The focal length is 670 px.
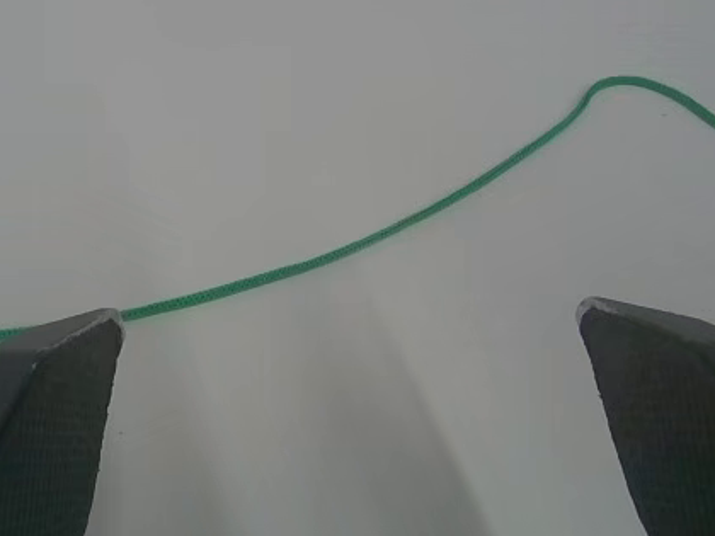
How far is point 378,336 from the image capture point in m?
0.172

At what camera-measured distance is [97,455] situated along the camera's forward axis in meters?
0.087

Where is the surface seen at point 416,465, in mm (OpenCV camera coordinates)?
(13, 44, 151)

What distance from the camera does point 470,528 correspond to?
142mm

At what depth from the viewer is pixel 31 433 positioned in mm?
65

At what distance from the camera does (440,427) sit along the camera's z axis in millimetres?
157

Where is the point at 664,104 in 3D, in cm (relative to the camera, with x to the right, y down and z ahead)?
(11.2, -6.0, 25.5)

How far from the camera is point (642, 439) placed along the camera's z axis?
87 millimetres

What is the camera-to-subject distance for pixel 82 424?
0.265 feet

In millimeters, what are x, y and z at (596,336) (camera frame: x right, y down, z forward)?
(35, 10, 102)

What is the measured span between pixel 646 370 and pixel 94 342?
0.071 metres

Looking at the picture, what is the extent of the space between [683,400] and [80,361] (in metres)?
0.071

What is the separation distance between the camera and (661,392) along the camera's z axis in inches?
3.31

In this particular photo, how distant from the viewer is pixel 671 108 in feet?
0.835
